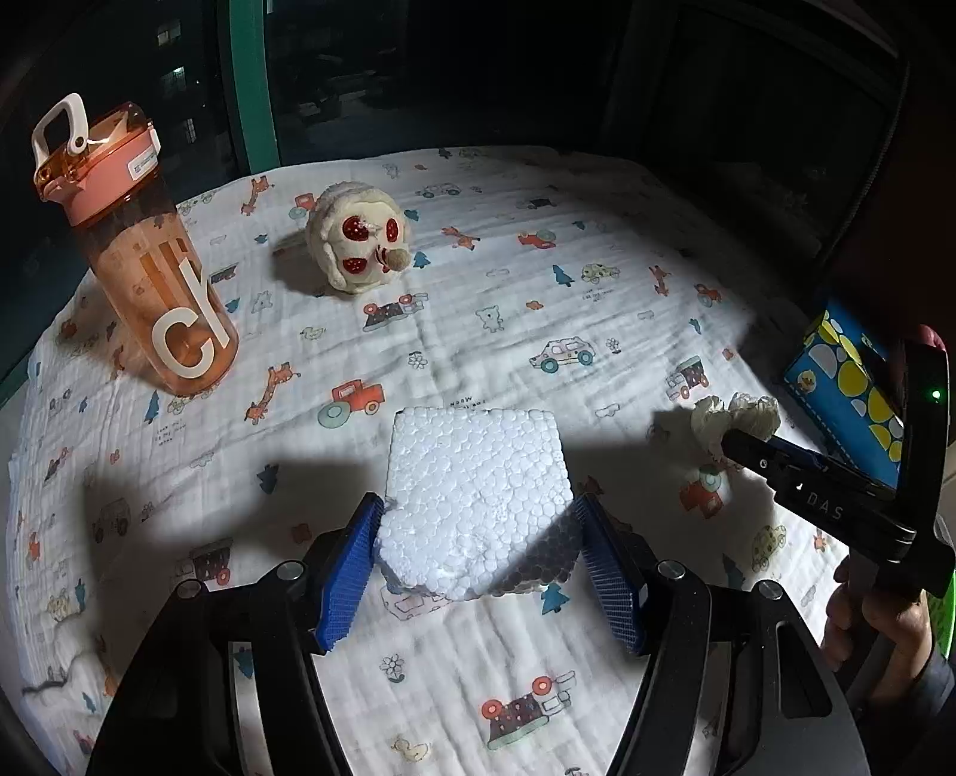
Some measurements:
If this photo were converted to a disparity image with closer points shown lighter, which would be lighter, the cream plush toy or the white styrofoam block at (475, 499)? The white styrofoam block
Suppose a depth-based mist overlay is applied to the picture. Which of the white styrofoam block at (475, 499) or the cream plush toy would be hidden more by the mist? The cream plush toy
